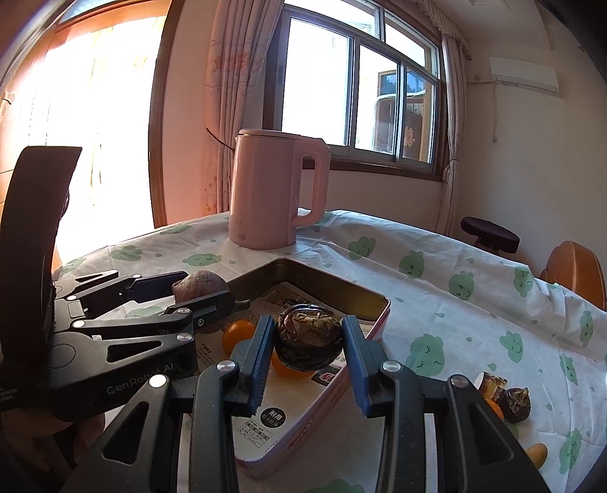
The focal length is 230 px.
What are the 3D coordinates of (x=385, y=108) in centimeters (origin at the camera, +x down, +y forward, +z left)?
(-116.8, 142.4, -60.5)

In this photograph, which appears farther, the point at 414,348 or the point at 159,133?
the point at 159,133

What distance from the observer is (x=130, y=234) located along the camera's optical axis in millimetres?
874

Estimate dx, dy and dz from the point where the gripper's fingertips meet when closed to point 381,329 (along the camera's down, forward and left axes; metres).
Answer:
(0.029, 0.082, -0.072)

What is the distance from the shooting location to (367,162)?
1422 mm

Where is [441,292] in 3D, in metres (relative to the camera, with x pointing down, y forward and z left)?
(0.049, 0.313, -0.209)

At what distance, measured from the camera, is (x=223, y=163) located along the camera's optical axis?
87.1cm

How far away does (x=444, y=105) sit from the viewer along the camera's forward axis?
5.121 feet

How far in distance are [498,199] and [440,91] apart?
120.2 centimetres

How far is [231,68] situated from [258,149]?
0.745 metres

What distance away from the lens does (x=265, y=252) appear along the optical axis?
1.342 feet

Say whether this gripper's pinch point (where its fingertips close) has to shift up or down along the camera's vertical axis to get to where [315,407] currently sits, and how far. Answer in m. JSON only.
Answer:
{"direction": "down", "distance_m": 0.051}

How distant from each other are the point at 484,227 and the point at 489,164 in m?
0.782

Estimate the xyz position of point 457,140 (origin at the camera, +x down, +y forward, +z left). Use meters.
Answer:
(-1.135, 1.620, -1.421)

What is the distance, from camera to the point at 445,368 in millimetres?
187

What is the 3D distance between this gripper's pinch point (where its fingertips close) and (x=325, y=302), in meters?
0.153

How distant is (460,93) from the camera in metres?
1.401

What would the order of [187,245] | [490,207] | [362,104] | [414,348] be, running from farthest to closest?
[490,207] → [362,104] → [187,245] → [414,348]

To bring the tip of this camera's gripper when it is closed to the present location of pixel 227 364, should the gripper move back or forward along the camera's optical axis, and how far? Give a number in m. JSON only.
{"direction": "back", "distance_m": 0.054}

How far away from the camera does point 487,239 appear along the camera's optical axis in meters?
1.466

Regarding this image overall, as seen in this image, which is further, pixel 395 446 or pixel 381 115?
pixel 381 115

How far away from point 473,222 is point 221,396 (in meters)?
2.142

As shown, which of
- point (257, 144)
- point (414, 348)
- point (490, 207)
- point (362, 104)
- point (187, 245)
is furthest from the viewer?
point (490, 207)

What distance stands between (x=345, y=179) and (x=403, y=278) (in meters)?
1.148

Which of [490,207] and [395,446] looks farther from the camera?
[490,207]

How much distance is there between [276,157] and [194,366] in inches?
13.71

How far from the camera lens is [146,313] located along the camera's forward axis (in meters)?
0.230
